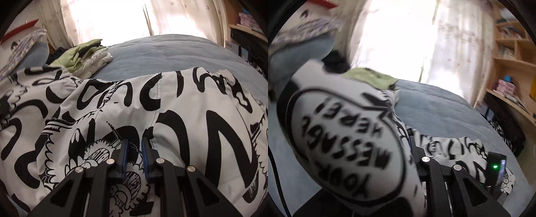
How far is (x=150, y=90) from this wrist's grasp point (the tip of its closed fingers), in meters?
0.076

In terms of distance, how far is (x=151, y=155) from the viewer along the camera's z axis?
83mm

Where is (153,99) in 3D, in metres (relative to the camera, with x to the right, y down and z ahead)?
(0.026, -0.019, 0.132)

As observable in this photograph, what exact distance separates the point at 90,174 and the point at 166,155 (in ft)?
0.231

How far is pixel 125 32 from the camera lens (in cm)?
86.2

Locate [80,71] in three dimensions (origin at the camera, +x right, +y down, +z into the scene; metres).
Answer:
(-0.176, -0.140, 0.279)

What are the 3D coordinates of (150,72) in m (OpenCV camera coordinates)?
(0.041, -0.110, 0.248)

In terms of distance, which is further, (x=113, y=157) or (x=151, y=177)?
(x=113, y=157)

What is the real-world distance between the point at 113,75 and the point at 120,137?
23.0cm

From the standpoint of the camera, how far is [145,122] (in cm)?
12.1

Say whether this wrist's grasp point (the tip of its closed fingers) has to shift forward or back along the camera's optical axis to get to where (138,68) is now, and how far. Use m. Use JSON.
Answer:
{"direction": "forward", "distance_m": 0.157}

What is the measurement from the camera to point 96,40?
1.132ft

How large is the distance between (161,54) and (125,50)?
0.264 metres

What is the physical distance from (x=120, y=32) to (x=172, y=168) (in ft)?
4.166

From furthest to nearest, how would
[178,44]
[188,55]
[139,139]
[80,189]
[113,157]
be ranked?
[178,44] > [188,55] > [139,139] > [113,157] > [80,189]

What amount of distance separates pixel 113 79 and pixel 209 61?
0.333 meters

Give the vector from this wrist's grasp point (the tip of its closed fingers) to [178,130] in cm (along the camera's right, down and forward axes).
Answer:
(4.3, -2.0, -3.5)

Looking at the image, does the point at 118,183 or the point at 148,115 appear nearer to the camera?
the point at 118,183

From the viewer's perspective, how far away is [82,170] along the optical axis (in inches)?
2.42

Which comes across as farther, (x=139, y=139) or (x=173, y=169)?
(x=139, y=139)

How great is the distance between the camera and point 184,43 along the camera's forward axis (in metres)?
0.451

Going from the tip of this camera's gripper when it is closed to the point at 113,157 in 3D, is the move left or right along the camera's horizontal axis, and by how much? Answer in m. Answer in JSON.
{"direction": "left", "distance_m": 0.020}

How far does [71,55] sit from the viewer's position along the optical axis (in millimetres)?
242

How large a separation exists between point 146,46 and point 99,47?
0.884 ft

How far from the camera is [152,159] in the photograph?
78 millimetres

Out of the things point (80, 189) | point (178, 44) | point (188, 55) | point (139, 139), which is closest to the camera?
point (80, 189)

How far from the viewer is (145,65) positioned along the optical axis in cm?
29.2
